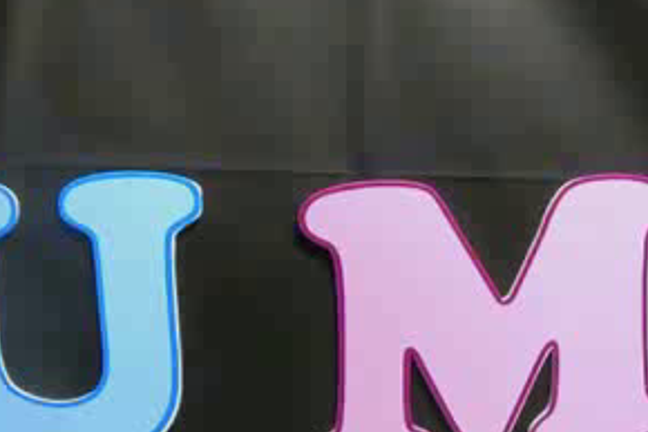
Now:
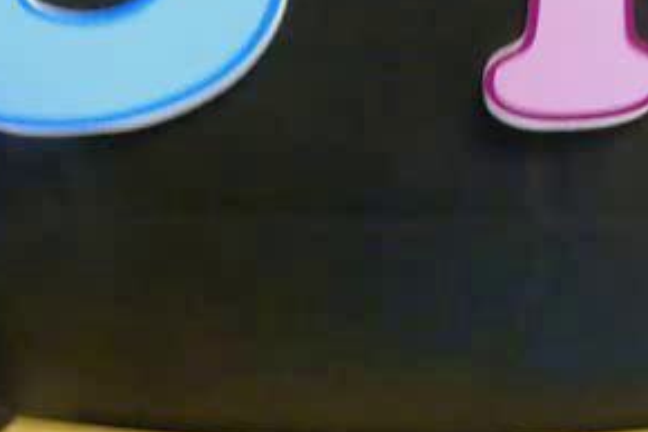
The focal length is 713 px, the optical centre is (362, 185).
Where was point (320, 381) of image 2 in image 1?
out of view
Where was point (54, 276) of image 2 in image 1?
out of view
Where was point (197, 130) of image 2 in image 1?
out of view
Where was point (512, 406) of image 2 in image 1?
out of view
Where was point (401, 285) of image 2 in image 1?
out of view
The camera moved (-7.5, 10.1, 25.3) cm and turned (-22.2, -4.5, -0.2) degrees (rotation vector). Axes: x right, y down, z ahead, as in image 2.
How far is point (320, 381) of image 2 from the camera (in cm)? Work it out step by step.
Same point in image 1: out of view, so can't triangulate
Depth by eye ≈ 54.5 cm
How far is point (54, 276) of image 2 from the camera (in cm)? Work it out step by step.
Same point in image 1: out of view, so can't triangulate
Depth by eye ≈ 51.2 cm
